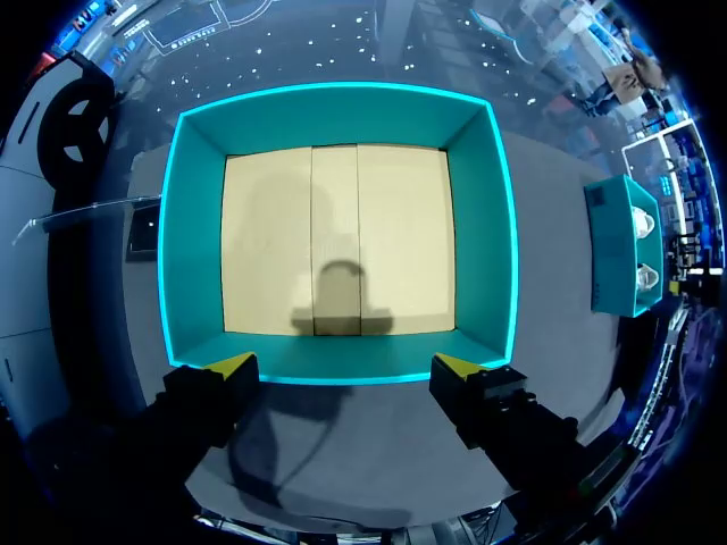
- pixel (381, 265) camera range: 334mm
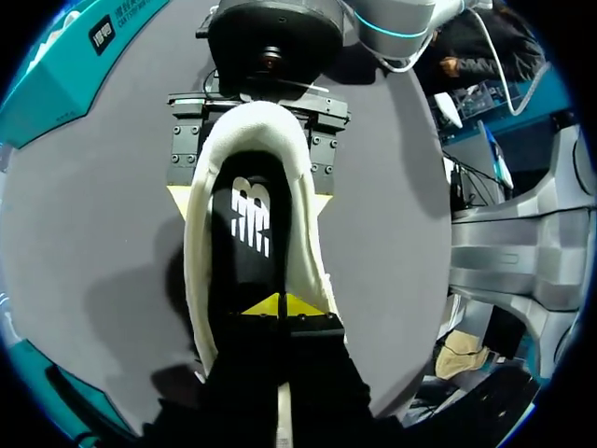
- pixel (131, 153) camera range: 149mm
